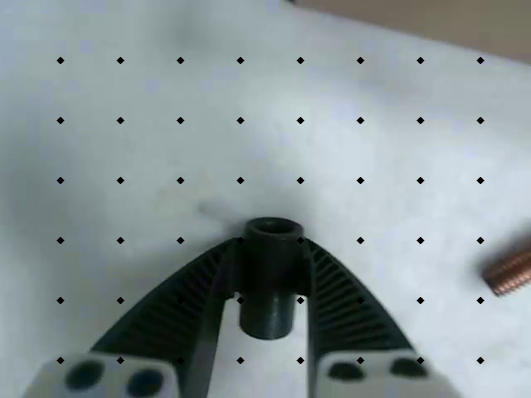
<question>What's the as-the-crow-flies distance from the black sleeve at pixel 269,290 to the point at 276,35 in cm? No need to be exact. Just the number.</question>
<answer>7</answer>
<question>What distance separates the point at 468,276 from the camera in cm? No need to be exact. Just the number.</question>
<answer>12</answer>
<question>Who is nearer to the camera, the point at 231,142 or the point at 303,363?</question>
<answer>point at 231,142</answer>
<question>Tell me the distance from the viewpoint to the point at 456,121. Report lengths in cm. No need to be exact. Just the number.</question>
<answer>10</answer>
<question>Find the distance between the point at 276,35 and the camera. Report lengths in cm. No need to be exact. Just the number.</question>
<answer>10</answer>
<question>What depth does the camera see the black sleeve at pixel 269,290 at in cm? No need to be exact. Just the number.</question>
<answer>12</answer>
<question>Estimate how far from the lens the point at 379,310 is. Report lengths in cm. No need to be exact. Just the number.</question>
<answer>9</answer>
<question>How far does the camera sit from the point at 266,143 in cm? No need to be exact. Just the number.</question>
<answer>11</answer>
